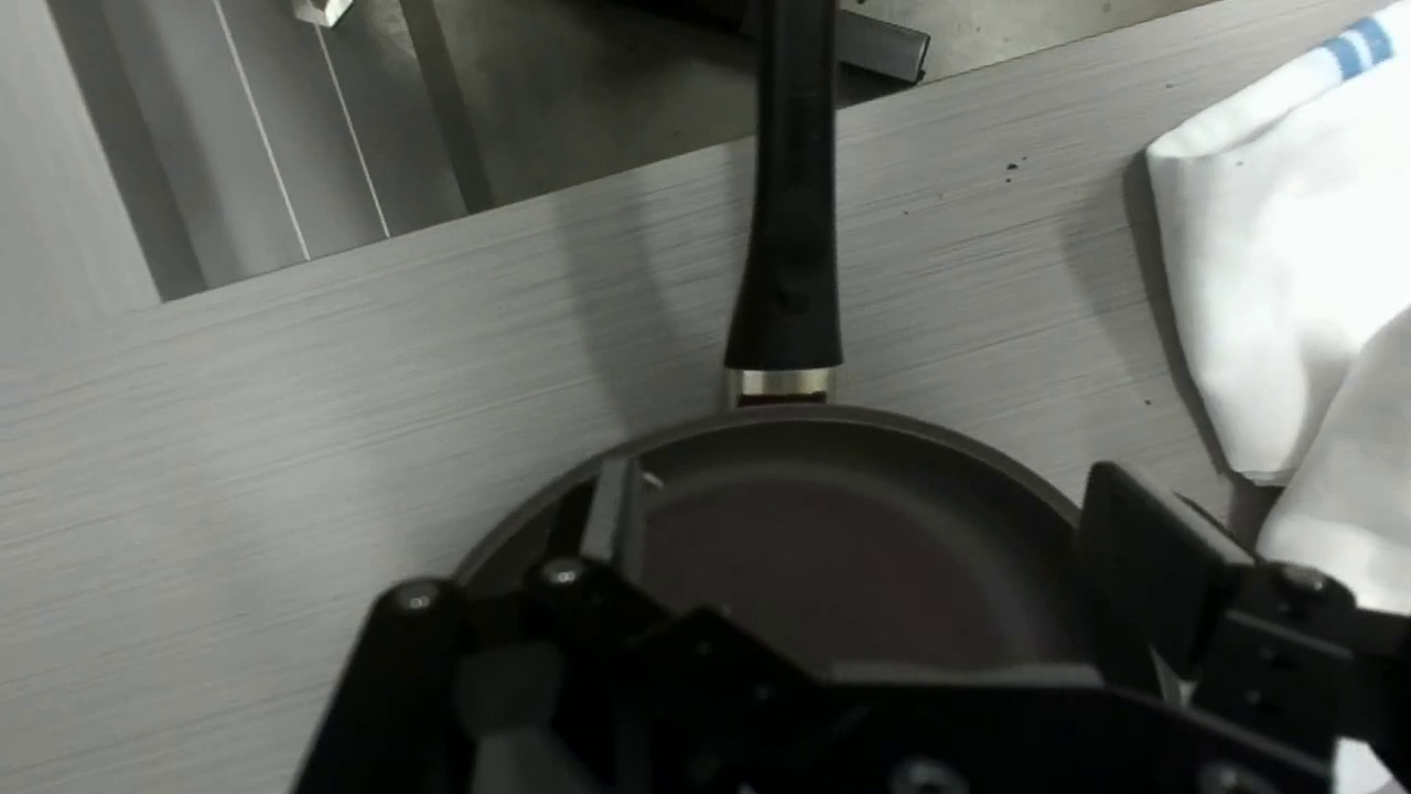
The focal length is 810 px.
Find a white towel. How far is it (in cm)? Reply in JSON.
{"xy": [1281, 172], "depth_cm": 31.8}
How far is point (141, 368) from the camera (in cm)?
33.8
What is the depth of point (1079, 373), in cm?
35.4
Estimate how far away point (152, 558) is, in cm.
35.2
